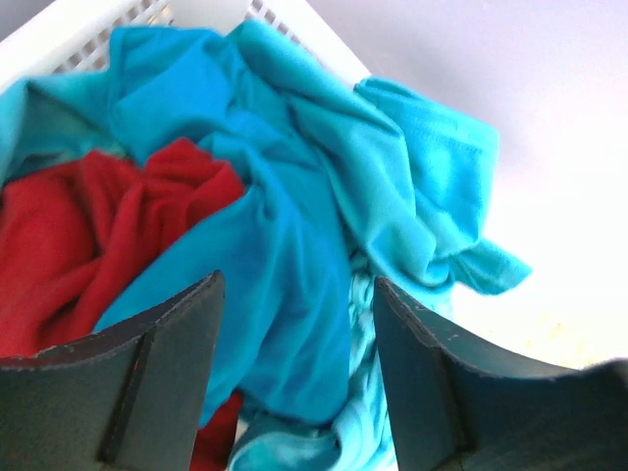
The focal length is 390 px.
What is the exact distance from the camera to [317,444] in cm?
22.7

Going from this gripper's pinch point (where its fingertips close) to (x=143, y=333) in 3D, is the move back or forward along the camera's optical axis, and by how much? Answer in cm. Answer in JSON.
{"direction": "back", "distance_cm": 6.2}

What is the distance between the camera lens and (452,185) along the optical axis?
240 mm

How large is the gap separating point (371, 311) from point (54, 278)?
20.0 cm

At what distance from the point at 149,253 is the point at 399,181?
130mm

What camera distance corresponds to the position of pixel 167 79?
209 millimetres

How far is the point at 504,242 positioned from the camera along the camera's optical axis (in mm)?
392

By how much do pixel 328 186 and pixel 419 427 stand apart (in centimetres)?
17.2

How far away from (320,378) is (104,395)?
0.173 metres

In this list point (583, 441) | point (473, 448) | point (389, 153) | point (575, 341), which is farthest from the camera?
point (575, 341)

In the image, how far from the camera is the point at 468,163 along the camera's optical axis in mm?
233

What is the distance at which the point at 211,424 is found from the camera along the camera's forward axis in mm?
232

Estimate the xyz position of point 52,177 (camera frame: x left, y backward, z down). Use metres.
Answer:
(0.122, -0.178, -0.028)

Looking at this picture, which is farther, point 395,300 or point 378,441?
point 378,441

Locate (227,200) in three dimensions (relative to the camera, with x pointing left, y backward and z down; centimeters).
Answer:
(4.0, -18.1, -1.8)

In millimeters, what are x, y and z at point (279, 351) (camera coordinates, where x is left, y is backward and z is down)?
(18, -212, 63)

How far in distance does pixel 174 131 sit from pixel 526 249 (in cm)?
34.2

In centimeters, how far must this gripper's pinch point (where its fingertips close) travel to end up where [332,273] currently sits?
6.5

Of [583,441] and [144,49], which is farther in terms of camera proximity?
[144,49]

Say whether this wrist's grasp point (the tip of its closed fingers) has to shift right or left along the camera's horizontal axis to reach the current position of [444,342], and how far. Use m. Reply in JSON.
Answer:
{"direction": "right", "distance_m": 0.034}

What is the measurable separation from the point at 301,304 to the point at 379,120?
0.350 feet

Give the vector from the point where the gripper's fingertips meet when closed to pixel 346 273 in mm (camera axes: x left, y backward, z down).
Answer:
(-27, -84, 4)

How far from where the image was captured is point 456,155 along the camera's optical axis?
23.1 cm

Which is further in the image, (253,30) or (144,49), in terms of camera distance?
(253,30)

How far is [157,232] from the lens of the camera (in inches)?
6.84

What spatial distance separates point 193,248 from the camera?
0.170 metres

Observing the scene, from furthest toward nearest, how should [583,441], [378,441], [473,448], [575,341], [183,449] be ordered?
[575,341] → [378,441] → [183,449] → [473,448] → [583,441]
